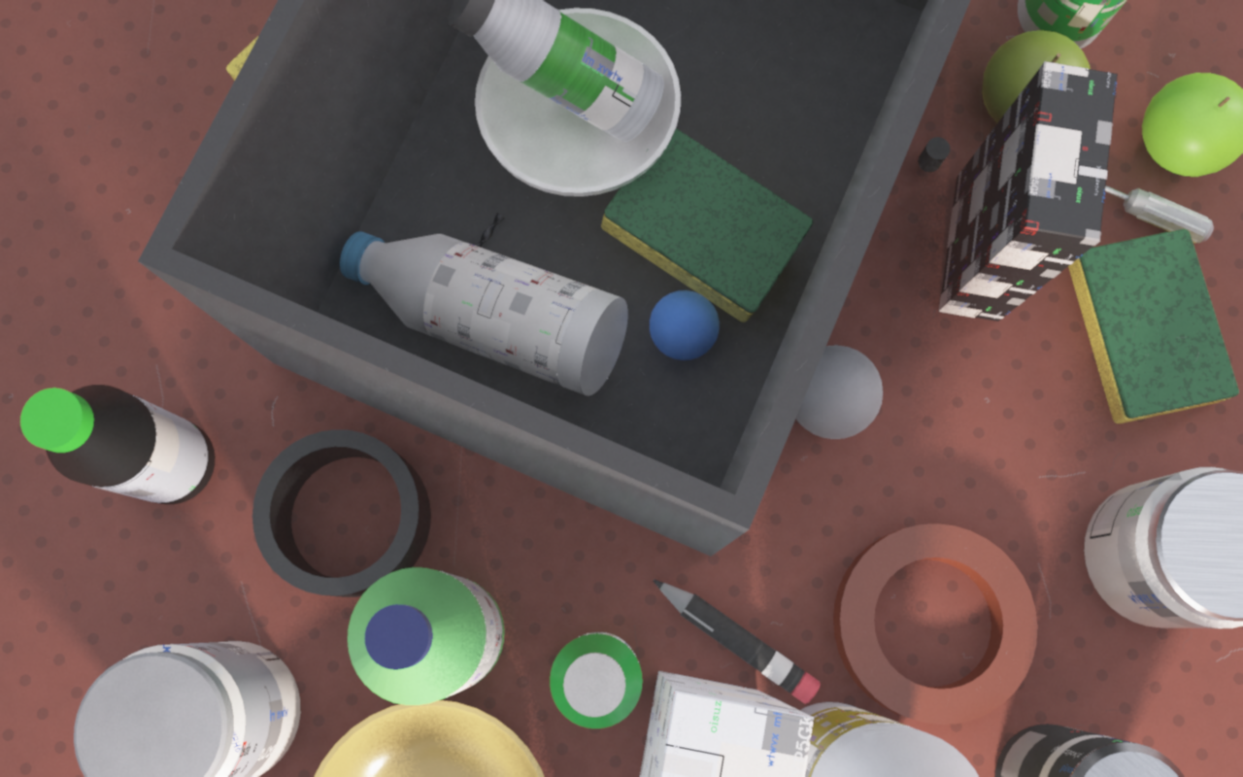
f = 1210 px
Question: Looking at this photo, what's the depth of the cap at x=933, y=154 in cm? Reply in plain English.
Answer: 76.7 cm from the camera.

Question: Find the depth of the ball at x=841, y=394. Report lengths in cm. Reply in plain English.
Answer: Maybe 70.3 cm.

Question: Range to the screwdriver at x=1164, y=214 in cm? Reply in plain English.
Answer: 76.7 cm.

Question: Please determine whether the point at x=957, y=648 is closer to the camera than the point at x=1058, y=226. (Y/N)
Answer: N

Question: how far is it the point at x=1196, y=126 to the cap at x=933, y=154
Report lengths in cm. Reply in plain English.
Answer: Just about 15.6 cm.

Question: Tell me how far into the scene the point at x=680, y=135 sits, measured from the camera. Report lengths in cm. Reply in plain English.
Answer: Somewhere near 72.6 cm.

